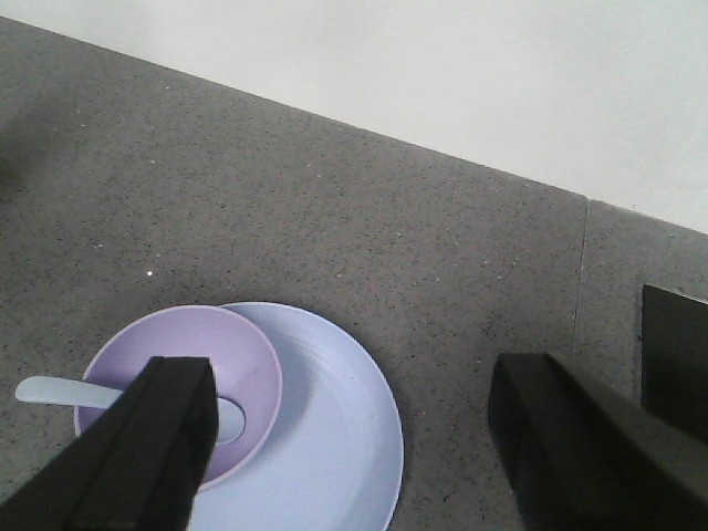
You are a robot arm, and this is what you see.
| closer: pixel (70, 402) or pixel (197, 268) | pixel (70, 402) |
| measured depth of pixel (149, 323) | 40.0cm |
| farthest of pixel (285, 257) and pixel (441, 493) | pixel (285, 257) |
| camera-to-pixel (181, 143) distance | 60.6cm |
| d(pixel (197, 268), pixel (70, 402)) | 17.4cm |
| depth at pixel (372, 194) | 58.4cm |
